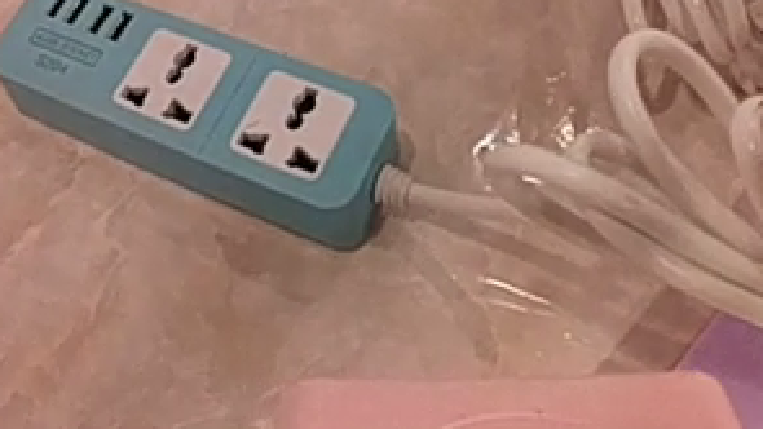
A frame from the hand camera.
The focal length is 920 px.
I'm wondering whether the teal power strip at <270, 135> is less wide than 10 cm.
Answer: yes
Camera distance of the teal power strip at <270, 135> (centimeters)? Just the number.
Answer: 30.4
